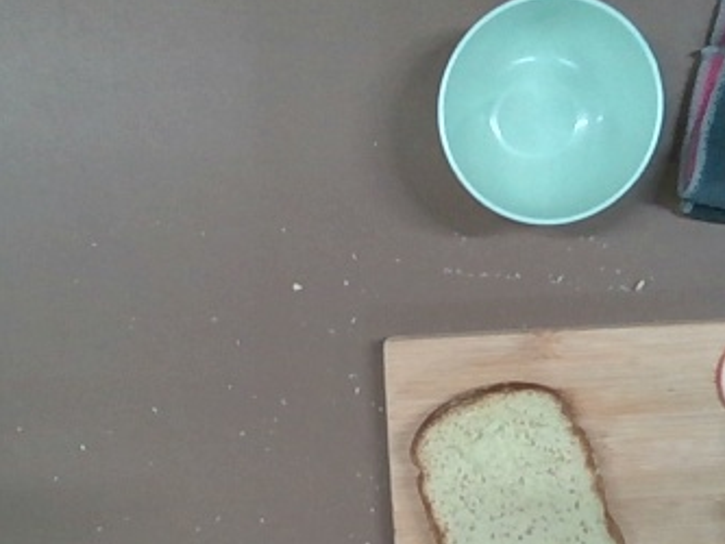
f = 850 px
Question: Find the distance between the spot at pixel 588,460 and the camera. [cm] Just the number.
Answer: 50.2

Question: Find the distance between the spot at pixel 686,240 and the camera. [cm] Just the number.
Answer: 51.4

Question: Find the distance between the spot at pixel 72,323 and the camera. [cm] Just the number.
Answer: 53.5

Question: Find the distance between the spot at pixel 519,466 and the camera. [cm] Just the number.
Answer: 49.9

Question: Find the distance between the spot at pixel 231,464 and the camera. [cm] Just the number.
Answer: 53.9

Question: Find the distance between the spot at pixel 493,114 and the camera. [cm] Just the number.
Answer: 49.9

